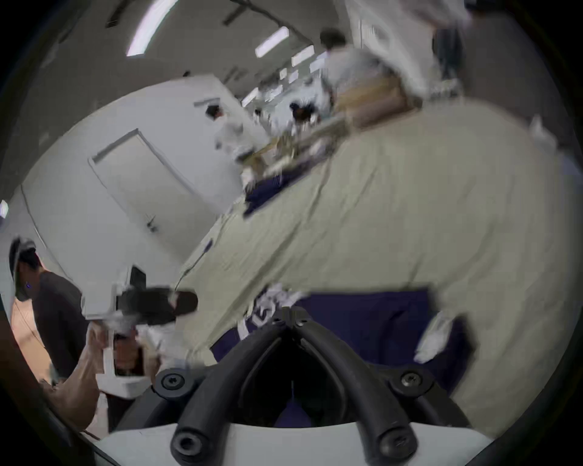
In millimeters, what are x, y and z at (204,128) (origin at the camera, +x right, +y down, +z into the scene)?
(-1513, -1841, 2408)

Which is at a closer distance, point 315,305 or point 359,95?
point 315,305

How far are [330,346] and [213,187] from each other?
2722mm

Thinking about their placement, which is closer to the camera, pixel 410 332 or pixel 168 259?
pixel 410 332

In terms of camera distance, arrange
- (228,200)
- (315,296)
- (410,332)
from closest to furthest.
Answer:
1. (410,332)
2. (315,296)
3. (228,200)

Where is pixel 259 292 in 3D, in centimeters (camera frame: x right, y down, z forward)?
(-7.3, 13.3, 37.5)

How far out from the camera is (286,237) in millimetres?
475

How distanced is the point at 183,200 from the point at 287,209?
6.872ft

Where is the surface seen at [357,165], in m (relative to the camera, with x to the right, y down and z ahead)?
(0.212, -0.218, 0.504)

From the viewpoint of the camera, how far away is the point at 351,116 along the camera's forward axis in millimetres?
970

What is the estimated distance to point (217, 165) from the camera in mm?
2499

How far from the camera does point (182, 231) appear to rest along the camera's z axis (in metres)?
1.983

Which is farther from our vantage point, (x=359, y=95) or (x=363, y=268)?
(x=359, y=95)

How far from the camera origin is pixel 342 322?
0.203 metres

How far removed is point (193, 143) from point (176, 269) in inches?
75.79

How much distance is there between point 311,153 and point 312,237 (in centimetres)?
59.0

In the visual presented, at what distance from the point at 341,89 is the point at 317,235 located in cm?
109.5

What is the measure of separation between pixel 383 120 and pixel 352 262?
44.31 inches

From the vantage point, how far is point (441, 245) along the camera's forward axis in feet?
0.590

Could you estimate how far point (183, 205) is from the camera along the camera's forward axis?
2053 mm

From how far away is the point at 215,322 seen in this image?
0.389 meters

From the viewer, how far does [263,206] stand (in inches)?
32.37

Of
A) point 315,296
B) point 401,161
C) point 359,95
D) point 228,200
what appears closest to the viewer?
point 315,296
